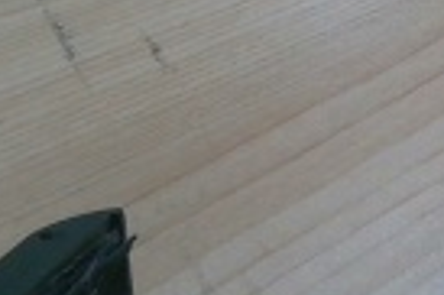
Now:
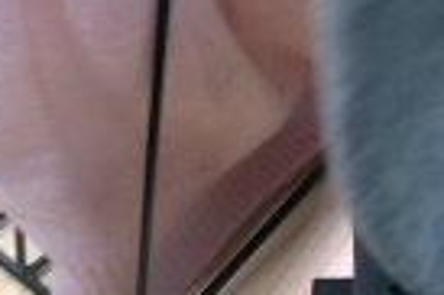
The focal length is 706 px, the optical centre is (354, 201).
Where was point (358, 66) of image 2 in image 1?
out of view
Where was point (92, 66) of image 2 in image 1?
out of view
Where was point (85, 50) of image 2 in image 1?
out of view
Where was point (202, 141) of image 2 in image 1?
out of view
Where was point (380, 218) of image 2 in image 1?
out of view
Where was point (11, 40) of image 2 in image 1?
out of view
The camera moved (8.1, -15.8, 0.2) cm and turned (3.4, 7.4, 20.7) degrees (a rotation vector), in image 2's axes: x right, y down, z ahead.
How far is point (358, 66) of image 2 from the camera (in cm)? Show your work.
In image 1: out of view, so can't triangulate
Estimated depth ≈ 7.0 cm
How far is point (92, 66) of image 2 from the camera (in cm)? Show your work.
In image 1: out of view, so can't triangulate
Estimated depth ≈ 17.4 cm
